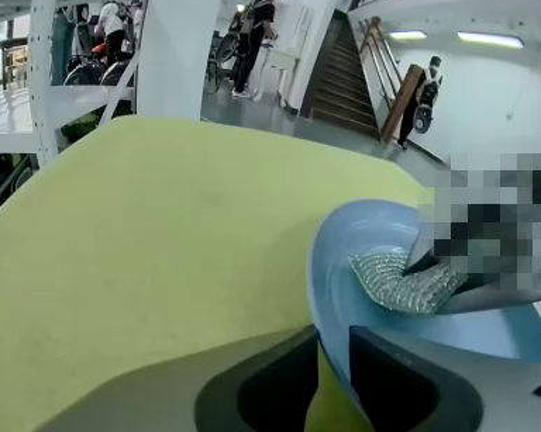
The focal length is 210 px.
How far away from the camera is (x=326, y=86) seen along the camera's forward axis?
3.07 metres

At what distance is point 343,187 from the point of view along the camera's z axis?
0.992ft

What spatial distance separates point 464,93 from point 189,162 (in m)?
4.52

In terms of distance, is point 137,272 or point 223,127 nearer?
point 137,272

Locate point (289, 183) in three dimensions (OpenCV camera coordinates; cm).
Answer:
(2.4, -4.3, 27.9)

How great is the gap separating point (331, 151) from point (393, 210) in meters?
0.24

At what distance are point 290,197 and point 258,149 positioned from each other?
12.3 cm

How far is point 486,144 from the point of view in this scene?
214.3 centimetres

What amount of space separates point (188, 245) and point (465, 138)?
4240mm

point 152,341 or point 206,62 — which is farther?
point 206,62

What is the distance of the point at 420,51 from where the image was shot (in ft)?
10.57

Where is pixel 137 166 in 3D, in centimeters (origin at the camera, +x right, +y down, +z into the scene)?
(-15.7, -5.7, 24.3)

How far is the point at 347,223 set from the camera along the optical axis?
0.19 metres

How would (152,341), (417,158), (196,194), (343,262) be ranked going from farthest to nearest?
(417,158), (196,194), (343,262), (152,341)

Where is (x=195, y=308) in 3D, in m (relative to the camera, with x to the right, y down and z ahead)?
(-0.052, 0.060, 0.137)

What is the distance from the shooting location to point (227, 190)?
0.795ft

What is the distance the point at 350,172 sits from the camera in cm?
35.1

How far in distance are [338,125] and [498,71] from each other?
114.03 inches

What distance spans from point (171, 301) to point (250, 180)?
0.551ft

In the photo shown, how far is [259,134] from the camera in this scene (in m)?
0.39

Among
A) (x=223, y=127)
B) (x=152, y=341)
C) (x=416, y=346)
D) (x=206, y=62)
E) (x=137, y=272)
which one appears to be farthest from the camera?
(x=206, y=62)

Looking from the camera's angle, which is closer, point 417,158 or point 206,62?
point 206,62

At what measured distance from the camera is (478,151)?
2299 mm
